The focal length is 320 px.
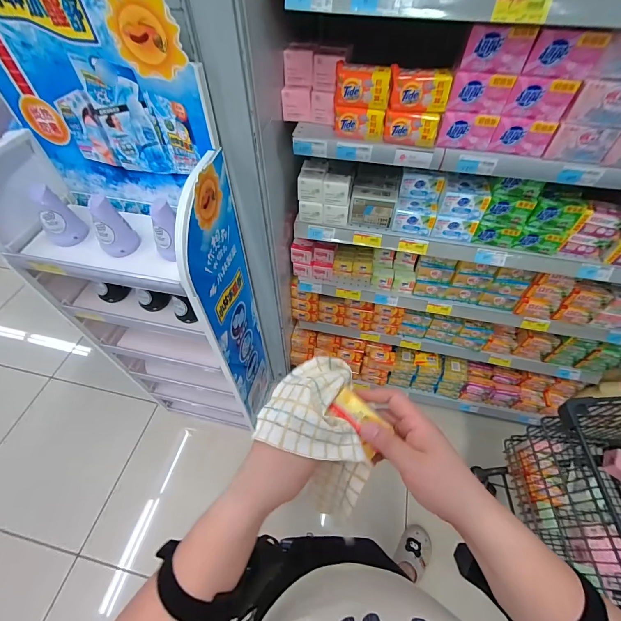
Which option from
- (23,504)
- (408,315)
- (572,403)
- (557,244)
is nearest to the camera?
(572,403)

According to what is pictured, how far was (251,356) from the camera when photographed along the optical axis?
1.112m

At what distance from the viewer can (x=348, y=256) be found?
1.096 m

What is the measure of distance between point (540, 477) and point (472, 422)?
688 mm

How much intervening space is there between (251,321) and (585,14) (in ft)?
3.226

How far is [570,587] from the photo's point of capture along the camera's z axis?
0.845ft

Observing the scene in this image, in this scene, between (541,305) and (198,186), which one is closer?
(198,186)

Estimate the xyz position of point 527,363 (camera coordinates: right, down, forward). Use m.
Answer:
(0.855, 0.208, 1.243)

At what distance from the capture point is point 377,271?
43.19 inches

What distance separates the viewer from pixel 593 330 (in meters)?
1.051

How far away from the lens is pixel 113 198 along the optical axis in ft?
2.526

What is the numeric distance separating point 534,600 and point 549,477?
73.4 centimetres

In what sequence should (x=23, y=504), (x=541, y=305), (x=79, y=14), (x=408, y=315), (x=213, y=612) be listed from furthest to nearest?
(x=23, y=504), (x=408, y=315), (x=541, y=305), (x=79, y=14), (x=213, y=612)

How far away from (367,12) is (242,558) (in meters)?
0.789

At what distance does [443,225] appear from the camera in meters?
0.855

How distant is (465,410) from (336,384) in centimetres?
131.8

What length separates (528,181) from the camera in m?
0.750

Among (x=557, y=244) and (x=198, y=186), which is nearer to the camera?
(x=198, y=186)

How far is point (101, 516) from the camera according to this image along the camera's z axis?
1.225m

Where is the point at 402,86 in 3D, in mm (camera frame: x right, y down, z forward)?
(181, -441, 621)

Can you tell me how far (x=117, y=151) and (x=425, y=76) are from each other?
0.649 meters

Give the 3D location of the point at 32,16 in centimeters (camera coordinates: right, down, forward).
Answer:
(-45.1, -47.8, 51.2)

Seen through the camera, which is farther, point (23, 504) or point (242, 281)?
point (23, 504)
